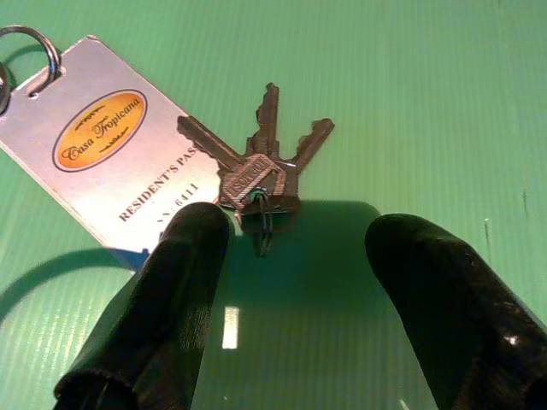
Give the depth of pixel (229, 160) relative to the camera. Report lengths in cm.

Roughly 11.8 centimetres.

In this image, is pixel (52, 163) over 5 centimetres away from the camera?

Yes

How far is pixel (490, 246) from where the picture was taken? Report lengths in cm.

11.5 centimetres.

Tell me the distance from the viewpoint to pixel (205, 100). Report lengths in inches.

It's 5.0 inches away.

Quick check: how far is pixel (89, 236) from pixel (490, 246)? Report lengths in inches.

My estimate is 5.1 inches.

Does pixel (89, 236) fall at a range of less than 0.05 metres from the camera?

No

